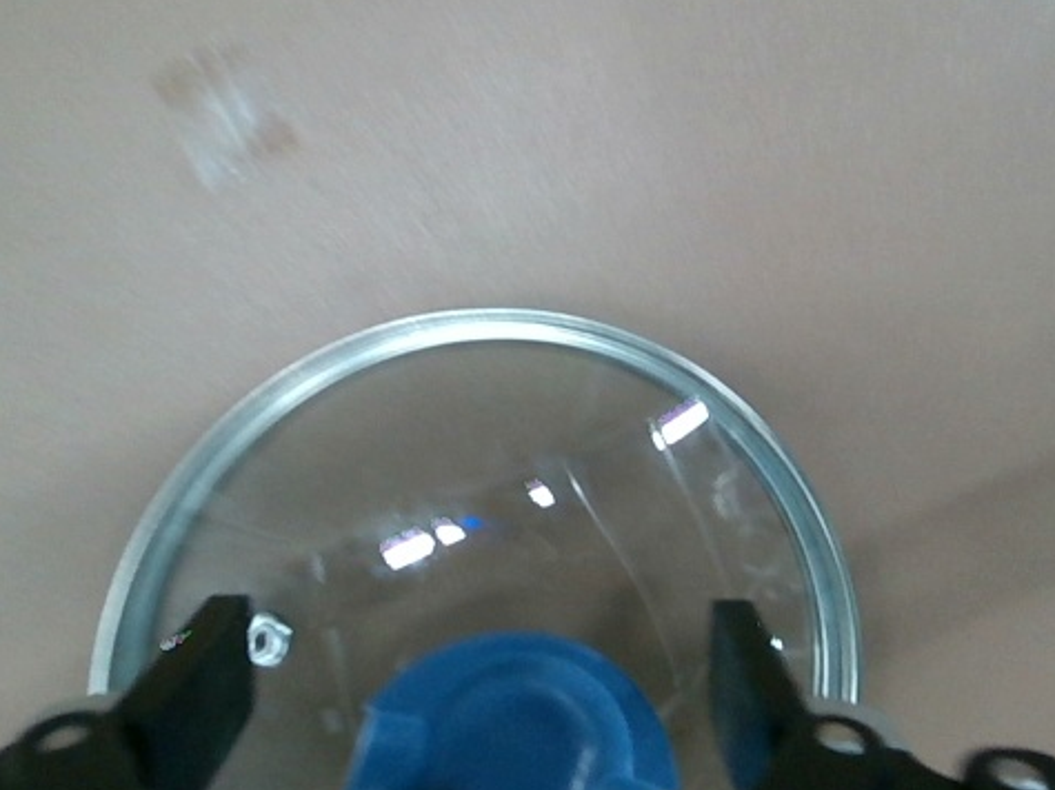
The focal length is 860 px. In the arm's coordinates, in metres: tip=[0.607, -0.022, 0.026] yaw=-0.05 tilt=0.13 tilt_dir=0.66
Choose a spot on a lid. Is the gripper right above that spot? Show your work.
Lid: pixel (485, 524)
Where the gripper would land: (483, 623)
Offset right in the picture ≈ 0.001 m
Offset up in the picture ≈ 0.010 m
Picture right, in the arm's axes = (cos(yaw), sin(yaw)) = (cos(-0.05), sin(-0.05)) = (0.999, -0.050)
Picture up, in the arm's axes = (-sin(yaw), cos(yaw)) = (0.050, 0.999)
Move = offset right × picture right + offset up × picture up = 0.001 × (0.999, -0.050) + 0.010 × (0.050, 0.999) = (0.001, 0.010) m
Target = tip + move = (0.607, -0.022) + (0.001, 0.010) = (0.608, -0.012) m
Length of the move = √(0.001² + 0.010²) = 0.010 m
Lined up (within 0.02 m)? 0.010 < 0.02, so yes
